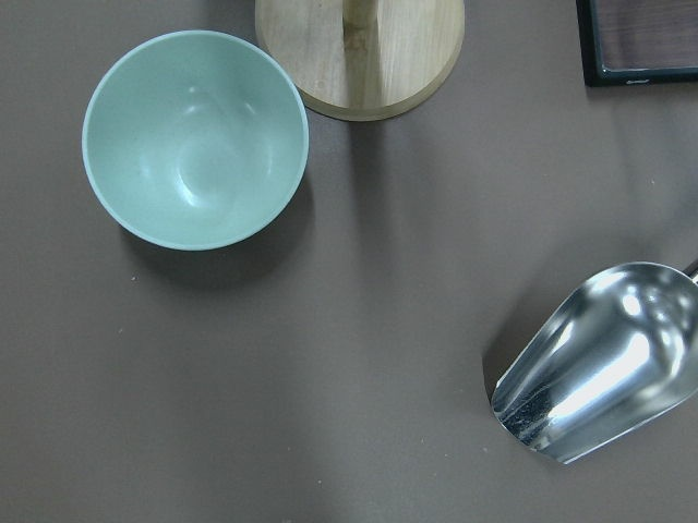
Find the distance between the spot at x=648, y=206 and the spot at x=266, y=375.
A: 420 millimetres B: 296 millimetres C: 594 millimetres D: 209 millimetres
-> B
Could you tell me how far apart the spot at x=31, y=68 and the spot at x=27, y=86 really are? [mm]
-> 14 millimetres
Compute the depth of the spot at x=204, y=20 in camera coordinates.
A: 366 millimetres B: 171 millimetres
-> A
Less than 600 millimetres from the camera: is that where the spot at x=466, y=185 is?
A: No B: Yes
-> B
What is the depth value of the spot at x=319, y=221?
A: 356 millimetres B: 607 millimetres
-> A
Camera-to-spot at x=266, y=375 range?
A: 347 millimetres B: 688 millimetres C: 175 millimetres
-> A
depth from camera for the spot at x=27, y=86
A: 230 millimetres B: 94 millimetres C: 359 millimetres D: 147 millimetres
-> C
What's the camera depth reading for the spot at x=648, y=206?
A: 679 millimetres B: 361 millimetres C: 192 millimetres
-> B
